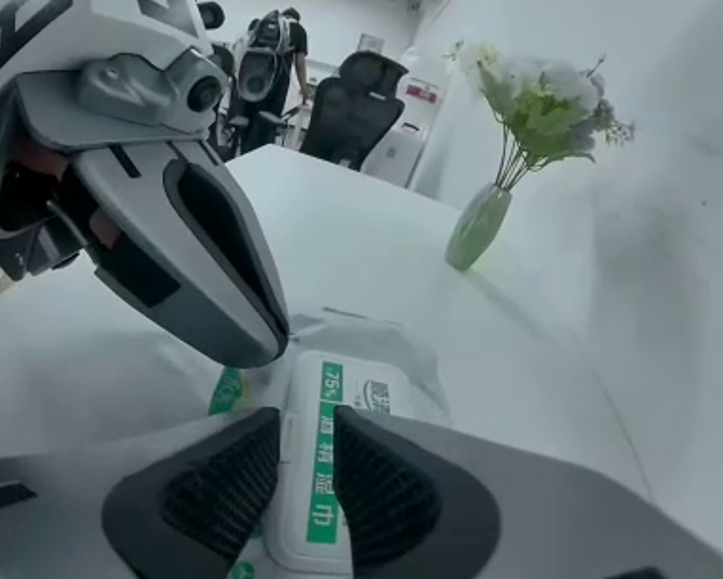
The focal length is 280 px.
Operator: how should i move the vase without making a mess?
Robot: grip it gently around the body and keep it upright so it doesn't tip or drop the flowers.
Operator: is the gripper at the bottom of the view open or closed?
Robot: it's open, with a gap between the two black-padded fingers.
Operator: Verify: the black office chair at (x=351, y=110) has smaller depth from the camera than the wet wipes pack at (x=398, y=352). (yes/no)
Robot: No
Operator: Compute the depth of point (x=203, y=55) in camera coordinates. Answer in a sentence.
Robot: The depth is 95 millimeters.
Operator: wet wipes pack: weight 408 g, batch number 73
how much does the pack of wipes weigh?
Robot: it weighs 408 g.
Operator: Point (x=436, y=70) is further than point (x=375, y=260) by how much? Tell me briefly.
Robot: Around 1123 millimeters, I think.
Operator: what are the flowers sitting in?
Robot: they're in a pale green vase on the white table.
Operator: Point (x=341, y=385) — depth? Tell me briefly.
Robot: 141 millimeters.
